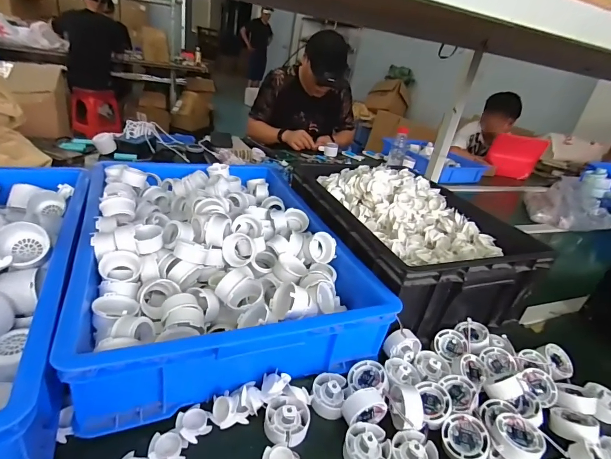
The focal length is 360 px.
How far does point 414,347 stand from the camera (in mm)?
557

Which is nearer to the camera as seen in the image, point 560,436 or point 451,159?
point 560,436

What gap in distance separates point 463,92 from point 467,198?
448mm

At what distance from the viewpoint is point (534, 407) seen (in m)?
0.490

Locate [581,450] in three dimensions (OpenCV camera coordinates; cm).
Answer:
(34.0, 27.1, 44.1)

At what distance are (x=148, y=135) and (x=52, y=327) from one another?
988 millimetres

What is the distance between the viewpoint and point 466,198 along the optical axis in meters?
1.490

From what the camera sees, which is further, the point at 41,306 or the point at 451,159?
the point at 451,159

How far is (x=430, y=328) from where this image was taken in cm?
61.0

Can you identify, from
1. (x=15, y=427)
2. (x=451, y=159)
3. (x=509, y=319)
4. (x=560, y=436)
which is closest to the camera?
(x=15, y=427)

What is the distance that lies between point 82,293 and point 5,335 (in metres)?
0.115

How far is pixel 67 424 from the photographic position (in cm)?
40.0

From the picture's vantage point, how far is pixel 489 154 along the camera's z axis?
1.747m

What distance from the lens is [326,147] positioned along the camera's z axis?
1.505 m

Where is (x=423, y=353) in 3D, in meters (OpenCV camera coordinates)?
(0.186, 0.195, 0.563)

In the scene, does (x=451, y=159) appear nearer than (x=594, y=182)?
No

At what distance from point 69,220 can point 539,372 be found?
762 millimetres

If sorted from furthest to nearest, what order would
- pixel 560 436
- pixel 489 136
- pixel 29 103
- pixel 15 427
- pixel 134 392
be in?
pixel 489 136 > pixel 29 103 > pixel 560 436 > pixel 134 392 > pixel 15 427

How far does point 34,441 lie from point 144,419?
4.01 inches

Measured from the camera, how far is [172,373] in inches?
16.89

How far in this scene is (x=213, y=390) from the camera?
1.493 feet

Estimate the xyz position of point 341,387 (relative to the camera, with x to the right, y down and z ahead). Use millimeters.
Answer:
(50, 218, 495)

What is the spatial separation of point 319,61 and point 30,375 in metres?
1.445
